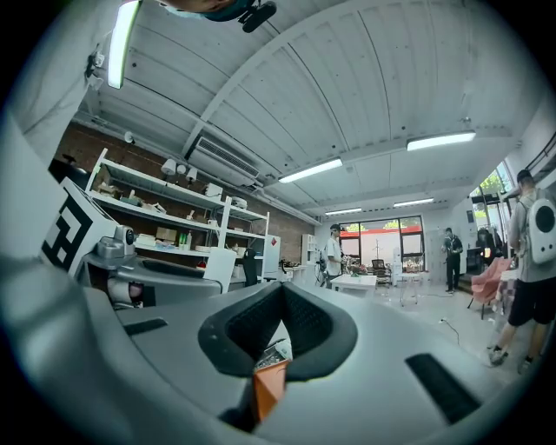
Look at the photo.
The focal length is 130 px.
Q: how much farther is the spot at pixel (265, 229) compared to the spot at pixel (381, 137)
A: 1.46 meters
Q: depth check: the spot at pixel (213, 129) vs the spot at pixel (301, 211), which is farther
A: The spot at pixel (301, 211)
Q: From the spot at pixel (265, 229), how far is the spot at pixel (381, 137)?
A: 2.91 meters
